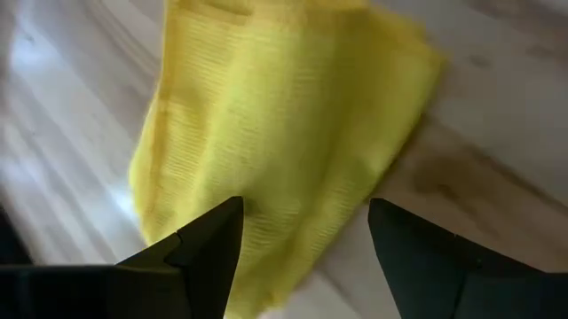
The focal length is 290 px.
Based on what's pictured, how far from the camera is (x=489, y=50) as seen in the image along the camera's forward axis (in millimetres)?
87

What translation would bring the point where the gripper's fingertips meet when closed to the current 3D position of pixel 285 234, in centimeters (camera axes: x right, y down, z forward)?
(-1.0, 1.1, 1.0)

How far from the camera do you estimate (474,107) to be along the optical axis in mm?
91

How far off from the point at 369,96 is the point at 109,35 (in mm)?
161

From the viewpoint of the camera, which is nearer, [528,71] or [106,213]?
[528,71]

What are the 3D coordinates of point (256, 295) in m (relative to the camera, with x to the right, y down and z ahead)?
(-0.013, 0.062, 0.132)

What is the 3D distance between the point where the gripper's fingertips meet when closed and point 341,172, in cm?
1.9

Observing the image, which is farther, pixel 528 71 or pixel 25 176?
pixel 25 176

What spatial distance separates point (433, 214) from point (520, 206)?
2.5 cm

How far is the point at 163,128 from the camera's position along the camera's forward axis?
0.136 m

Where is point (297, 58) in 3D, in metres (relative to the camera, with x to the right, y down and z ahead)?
(0.004, -0.035, 0.096)

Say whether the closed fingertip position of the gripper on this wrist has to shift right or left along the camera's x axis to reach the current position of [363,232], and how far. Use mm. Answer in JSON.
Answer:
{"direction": "right", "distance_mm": 21}

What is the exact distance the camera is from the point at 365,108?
0.102 m

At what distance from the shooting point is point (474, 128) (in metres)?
0.092

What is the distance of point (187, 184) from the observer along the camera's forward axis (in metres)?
0.136

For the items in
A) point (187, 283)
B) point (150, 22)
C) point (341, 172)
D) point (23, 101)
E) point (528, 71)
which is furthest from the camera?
point (23, 101)

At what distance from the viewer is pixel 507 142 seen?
89 mm

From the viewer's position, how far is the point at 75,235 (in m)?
0.227

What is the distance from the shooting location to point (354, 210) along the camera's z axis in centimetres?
11.5

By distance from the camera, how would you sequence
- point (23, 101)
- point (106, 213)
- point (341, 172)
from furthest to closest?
point (23, 101), point (106, 213), point (341, 172)

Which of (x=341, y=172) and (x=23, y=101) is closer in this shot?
(x=341, y=172)

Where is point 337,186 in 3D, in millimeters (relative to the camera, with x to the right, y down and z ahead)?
(20, 10, 113)

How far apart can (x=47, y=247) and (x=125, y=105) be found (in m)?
0.180

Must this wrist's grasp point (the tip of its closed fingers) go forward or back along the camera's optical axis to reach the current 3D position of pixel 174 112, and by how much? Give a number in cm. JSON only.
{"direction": "forward", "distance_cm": 2.3}

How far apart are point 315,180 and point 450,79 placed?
0.189 ft

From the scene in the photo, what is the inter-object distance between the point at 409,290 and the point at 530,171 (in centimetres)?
5.3

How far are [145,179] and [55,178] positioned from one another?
0.465ft
